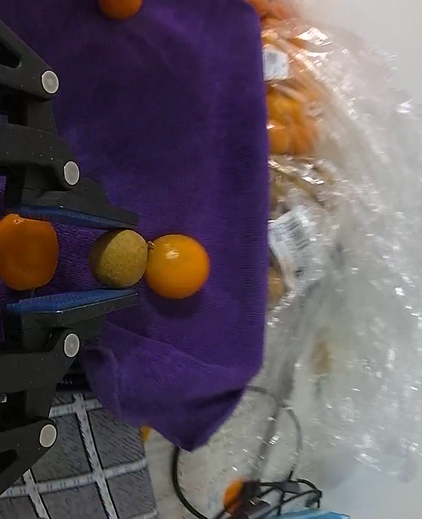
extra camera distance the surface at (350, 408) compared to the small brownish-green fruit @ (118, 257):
10.2 cm
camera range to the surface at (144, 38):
17.3 cm
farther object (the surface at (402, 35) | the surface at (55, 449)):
the surface at (402, 35)
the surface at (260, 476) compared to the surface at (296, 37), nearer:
the surface at (260, 476)
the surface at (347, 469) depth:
26.5 cm
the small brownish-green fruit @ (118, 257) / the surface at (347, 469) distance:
35.6 cm
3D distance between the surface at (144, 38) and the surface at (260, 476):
36.0 cm
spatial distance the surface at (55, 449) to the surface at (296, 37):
40.4 cm
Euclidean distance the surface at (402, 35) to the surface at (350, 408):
40.5 cm
